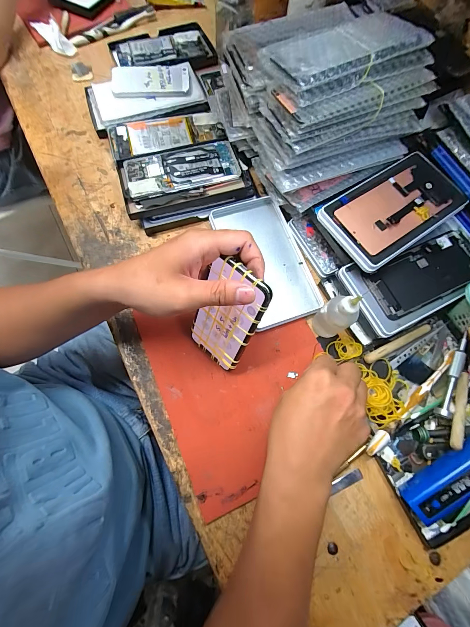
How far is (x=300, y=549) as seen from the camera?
0.234 m

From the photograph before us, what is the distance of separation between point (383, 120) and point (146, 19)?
0.510m

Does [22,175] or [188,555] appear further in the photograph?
[22,175]

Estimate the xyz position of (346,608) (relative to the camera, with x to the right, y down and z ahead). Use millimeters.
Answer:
(110, 292, 294)

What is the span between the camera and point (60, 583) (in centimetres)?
21.6

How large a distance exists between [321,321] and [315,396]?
11.6 centimetres

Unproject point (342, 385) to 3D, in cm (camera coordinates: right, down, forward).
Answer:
(10.0, 6.7, 27.1)

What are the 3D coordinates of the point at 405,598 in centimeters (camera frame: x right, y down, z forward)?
(17.1, 28.8, 30.0)

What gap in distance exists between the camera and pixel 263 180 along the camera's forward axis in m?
0.415

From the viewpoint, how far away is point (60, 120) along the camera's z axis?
456 mm

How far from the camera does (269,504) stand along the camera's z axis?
0.812 ft

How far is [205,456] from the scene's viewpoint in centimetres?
32.7

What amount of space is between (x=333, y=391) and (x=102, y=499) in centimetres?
25.3

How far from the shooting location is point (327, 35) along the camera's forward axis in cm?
31.3

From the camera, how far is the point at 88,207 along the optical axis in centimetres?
41.9

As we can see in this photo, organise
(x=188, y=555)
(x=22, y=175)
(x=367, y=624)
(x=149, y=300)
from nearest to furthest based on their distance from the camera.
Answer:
(x=149, y=300)
(x=367, y=624)
(x=188, y=555)
(x=22, y=175)

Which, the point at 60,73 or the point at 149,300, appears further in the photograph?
the point at 60,73

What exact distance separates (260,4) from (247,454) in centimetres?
72.2

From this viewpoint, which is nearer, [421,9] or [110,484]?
[110,484]

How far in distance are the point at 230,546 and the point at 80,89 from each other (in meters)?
0.695

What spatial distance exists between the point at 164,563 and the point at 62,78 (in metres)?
0.823

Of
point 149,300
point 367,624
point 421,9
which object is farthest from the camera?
point 421,9

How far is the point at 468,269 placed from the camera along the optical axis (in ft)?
1.227
